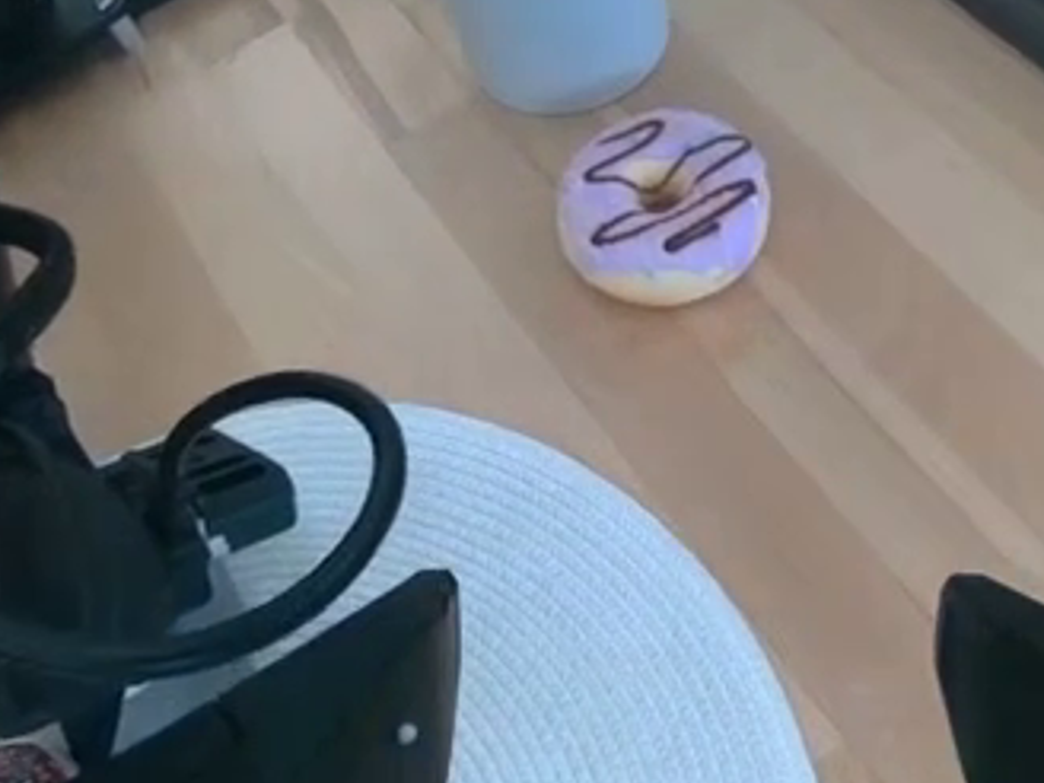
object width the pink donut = 7.9 centimetres
